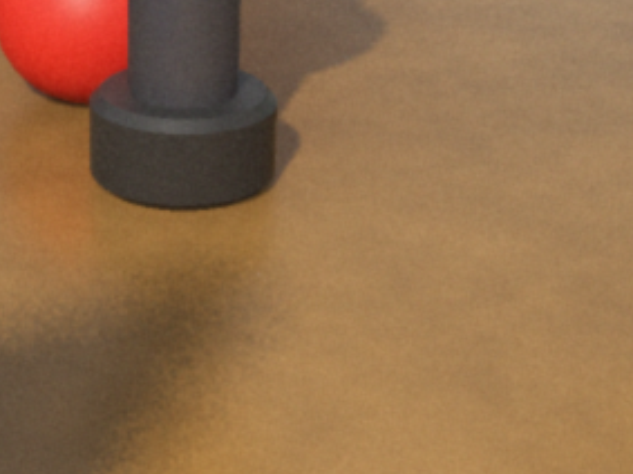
- Estimate depth: the spot at (323, 336). Measure in centimeters. Just the number.
= 55.0
- the spot at (148, 14) or the spot at (506, 81) nearer to camera
= spot at (148, 14)
- Would the spot at (493, 414) be farther from the viewpoint than the spot at (200, 5)? Reply YES or NO.
= NO.
- For the spot at (300, 115) and the spot at (166, 242), whose distance to the camera is larger?
= spot at (300, 115)
- Length of the straight line joining the spot at (148, 14) and the spot at (200, 5) in centimeters? Just the number.
= 1.9
- How long would a straight line from the spot at (300, 115) to the spot at (166, 242) be in centimeters? Just the number.
= 13.3
